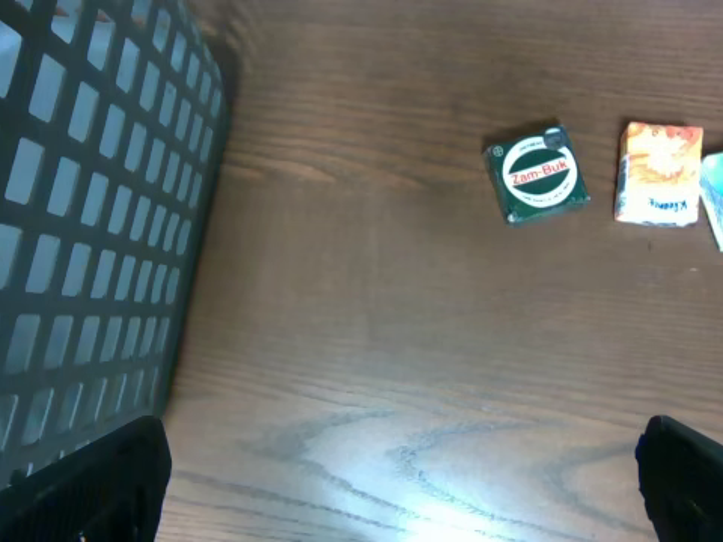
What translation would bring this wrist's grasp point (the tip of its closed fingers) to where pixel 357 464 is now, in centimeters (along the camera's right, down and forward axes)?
(-0.9, 11.6, 28.4)

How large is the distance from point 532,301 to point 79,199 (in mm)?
306

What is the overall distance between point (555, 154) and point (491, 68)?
0.100 m

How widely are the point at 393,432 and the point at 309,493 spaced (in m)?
0.080

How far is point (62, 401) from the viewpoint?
0.840ft

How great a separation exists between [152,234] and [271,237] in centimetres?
11.1

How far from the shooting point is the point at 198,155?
362 mm

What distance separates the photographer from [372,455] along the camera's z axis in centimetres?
37.8

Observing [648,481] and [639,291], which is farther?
[639,291]

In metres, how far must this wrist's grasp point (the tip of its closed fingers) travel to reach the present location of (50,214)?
0.199

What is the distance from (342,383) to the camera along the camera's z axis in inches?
15.30

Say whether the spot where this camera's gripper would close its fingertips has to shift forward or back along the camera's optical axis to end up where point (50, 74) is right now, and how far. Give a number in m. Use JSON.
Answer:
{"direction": "forward", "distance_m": 0.112}

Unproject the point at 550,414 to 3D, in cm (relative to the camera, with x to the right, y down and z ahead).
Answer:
(14.5, 11.0, 36.3)

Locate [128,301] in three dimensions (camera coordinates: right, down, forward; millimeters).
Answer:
(-139, 19, 304)

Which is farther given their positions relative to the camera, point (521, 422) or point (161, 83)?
point (521, 422)

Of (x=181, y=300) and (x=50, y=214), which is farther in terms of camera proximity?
(x=181, y=300)

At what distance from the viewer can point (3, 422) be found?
0.713 feet

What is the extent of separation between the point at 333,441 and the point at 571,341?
20.1 centimetres

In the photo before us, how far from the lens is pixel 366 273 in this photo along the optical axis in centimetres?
39.7

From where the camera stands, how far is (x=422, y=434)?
0.375m

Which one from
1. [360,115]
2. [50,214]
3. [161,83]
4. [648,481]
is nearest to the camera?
[648,481]

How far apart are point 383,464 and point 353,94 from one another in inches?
11.97

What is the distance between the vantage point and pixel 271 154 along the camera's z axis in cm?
42.1

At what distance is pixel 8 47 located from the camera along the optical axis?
7.24 inches

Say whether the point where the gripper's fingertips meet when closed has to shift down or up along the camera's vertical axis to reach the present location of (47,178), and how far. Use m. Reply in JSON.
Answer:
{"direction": "up", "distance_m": 0.073}

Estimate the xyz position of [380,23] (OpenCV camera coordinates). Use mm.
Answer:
(17, -215, 424)

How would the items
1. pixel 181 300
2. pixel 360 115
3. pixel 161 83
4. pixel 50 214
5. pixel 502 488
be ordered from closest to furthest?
pixel 50 214 → pixel 161 83 → pixel 502 488 → pixel 181 300 → pixel 360 115
